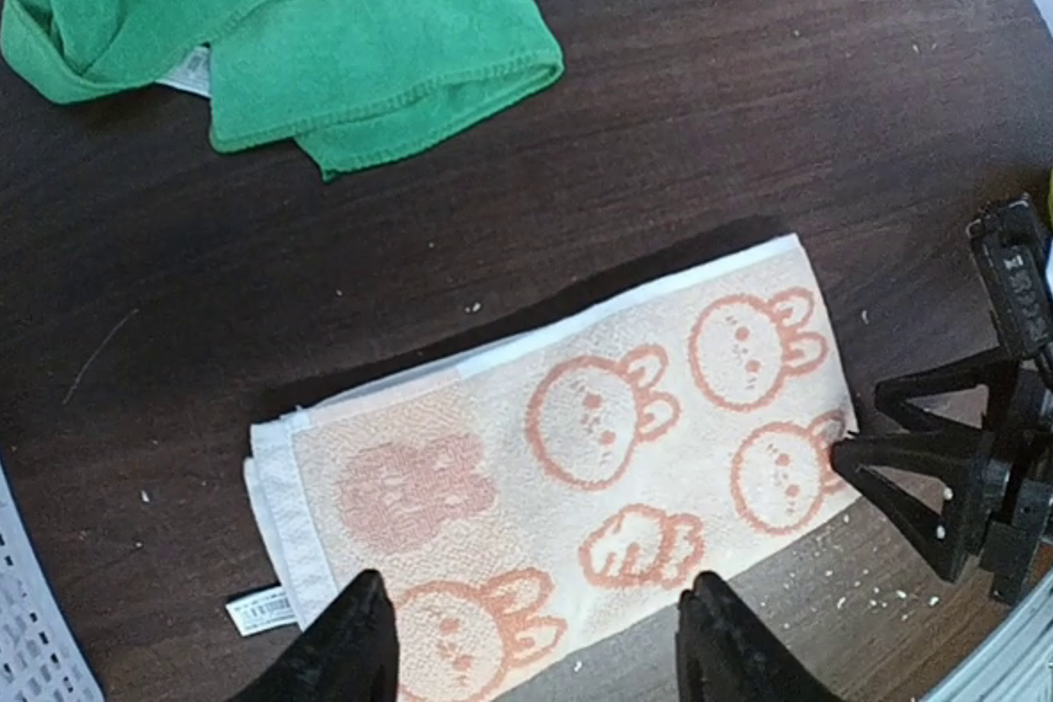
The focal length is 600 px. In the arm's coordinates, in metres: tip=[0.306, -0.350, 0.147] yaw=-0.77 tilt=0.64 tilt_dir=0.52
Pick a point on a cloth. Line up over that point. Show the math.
Cloth: at (538, 484)
Where the gripper would land: (470, 499)
Offset right in the image ~ 0.024 m
Offset up in the image ~ 0.005 m
Image right, in the arm's axes = (cos(yaw), sin(yaw)) = (cos(-0.77), sin(-0.77)) = (0.718, -0.696)
Image up, in the arm's axes = (-sin(yaw), cos(yaw)) = (0.696, 0.718)
Move = offset right * image right + offset up * image up = 0.024 * (0.718, -0.696) + 0.005 * (0.696, 0.718) = (0.021, -0.013) m
Target = tip + move = (0.306, -0.350) + (0.021, -0.013) = (0.327, -0.363) m
Distance to move = sqrt(0.021**2 + (-0.013)**2) = 0.025 m
Lined up before moving (within 0.02 m)? 0.025 >= 0.02, so no
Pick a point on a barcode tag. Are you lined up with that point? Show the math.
Barcode tag: at (260, 612)
Where the gripper would land: (470, 499)
Offset right in the image ~ -0.084 m
Offset up in the image ~ -0.055 m
Image right, in the arm's axes = (cos(yaw), sin(yaw)) = (cos(-0.77), sin(-0.77)) = (0.718, -0.696)
Image up, in the arm's axes = (-sin(yaw), cos(yaw)) = (0.696, 0.718)
Move = offset right * image right + offset up * image up = -0.084 * (0.718, -0.696) + (-0.055) * (0.696, 0.718) = (-0.099, 0.019) m
Target = tip + move = (0.306, -0.350) + (-0.099, 0.019) = (0.207, -0.331) m
Distance to move = sqrt((-0.099)**2 + 0.019**2) = 0.101 m
Lined up (within 0.02 m)? 0.101 >= 0.02, so no
